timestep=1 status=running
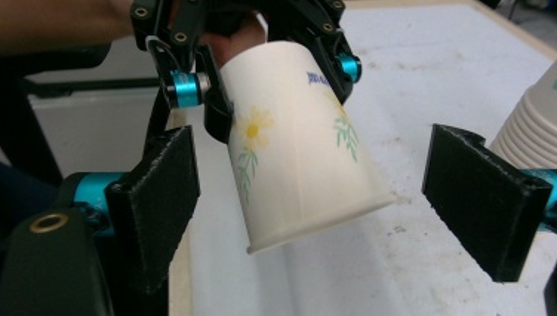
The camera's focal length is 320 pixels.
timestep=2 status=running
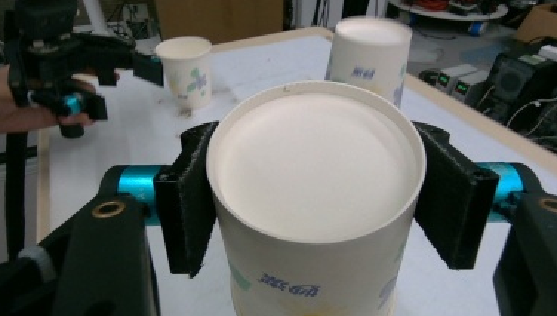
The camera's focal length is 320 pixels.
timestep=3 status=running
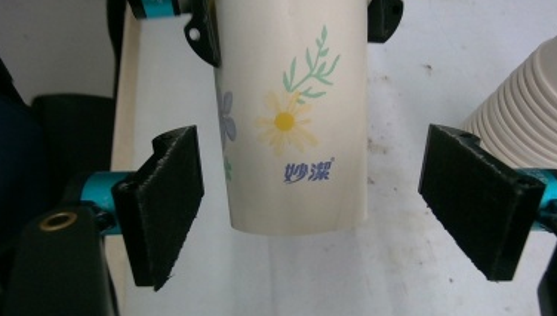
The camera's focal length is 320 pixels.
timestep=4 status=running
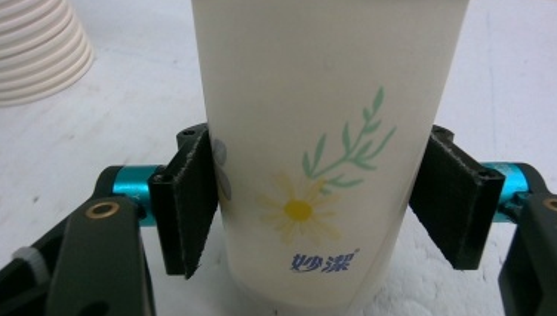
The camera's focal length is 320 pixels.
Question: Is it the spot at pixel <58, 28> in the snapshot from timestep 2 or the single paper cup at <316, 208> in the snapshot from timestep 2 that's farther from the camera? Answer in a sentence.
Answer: Between the spot at pixel <58, 28> in the snapshot from timestep 2 and the single paper cup at <316, 208> in the snapshot from timestep 2, the more distant from the lens is the spot at pixel <58, 28> in the snapshot from timestep 2.

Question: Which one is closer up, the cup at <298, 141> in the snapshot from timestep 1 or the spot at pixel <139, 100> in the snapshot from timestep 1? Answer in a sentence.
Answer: Of the cup at <298, 141> in the snapshot from timestep 1 and the spot at pixel <139, 100> in the snapshot from timestep 1, the lower depth value goes to the cup at <298, 141> in the snapshot from timestep 1.

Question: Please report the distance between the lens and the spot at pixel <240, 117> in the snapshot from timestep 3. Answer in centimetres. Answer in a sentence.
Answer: The z-distance from the camera to the spot at pixel <240, 117> in the snapshot from timestep 3 is 10.3 centimeters.

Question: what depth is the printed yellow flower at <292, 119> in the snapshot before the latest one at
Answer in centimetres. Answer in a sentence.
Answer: The printed yellow flower at <292, 119> in the snapshot before the latest one is at a depth of 9.2 centimeters.

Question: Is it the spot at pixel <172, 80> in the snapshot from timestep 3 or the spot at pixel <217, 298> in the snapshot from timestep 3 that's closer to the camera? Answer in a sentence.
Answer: Weighing the spot at pixel <172, 80> in the snapshot from timestep 3 against the spot at pixel <217, 298> in the snapshot from timestep 3 for camera distance, the nearer is the spot at pixel <217, 298> in the snapshot from timestep 3.

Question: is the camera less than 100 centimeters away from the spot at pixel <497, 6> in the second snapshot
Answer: nope

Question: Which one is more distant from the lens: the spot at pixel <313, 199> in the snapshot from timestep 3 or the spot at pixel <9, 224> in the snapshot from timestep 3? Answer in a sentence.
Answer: Between the spot at pixel <313, 199> in the snapshot from timestep 3 and the spot at pixel <9, 224> in the snapshot from timestep 3, the one lying at greater depth is the spot at pixel <9, 224> in the snapshot from timestep 3.

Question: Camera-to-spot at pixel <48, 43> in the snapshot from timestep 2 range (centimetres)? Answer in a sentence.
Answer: From where the picture was taken, the spot at pixel <48, 43> in the snapshot from timestep 2 is about 31.2 centimeters away.

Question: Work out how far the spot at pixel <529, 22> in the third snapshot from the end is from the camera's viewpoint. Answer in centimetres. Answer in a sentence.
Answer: The spot at pixel <529, 22> in the third snapshot from the end has a depth from the camera of 207.2 centimeters.

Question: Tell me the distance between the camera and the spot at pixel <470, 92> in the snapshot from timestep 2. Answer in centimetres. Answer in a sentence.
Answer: From the lens, the spot at pixel <470, 92> in the snapshot from timestep 2 is about 156.6 centimeters away.

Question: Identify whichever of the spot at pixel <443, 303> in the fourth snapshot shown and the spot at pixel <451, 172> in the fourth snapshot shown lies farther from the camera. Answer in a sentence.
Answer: Between the spot at pixel <443, 303> in the fourth snapshot shown and the spot at pixel <451, 172> in the fourth snapshot shown, the more distant from the lens is the spot at pixel <443, 303> in the fourth snapshot shown.

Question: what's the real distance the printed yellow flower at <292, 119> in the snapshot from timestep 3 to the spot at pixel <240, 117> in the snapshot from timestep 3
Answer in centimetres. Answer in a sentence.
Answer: In the real scene, the printed yellow flower at <292, 119> in the snapshot from timestep 3 and the spot at pixel <240, 117> in the snapshot from timestep 3 are separated by 1.9 centimeters, point to point.

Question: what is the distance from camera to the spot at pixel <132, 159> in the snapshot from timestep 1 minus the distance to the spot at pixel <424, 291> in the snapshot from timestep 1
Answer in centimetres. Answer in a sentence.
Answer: Compared with the spot at pixel <424, 291> in the snapshot from timestep 1, the spot at pixel <132, 159> in the snapshot from timestep 1 is farther from the lens by 92.5 centimeters.

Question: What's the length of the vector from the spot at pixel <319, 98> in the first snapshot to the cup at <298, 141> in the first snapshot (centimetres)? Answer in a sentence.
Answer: A straight line from the spot at pixel <319, 98> in the first snapshot to the cup at <298, 141> in the first snapshot would be 2.4 centimeters long.

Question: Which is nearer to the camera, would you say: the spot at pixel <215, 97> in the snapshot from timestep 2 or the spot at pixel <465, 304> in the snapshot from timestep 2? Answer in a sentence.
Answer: Comparing how far the spot at pixel <215, 97> in the snapshot from timestep 2 and the spot at pixel <465, 304> in the snapshot from timestep 2 are from the camera, the nearer is the spot at pixel <465, 304> in the snapshot from timestep 2.

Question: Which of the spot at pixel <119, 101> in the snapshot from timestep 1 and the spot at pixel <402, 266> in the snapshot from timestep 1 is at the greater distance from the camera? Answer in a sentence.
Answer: Between the spot at pixel <119, 101> in the snapshot from timestep 1 and the spot at pixel <402, 266> in the snapshot from timestep 1, the one lying at greater depth is the spot at pixel <119, 101> in the snapshot from timestep 1.

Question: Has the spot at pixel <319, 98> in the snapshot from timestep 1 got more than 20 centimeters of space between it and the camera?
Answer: nope

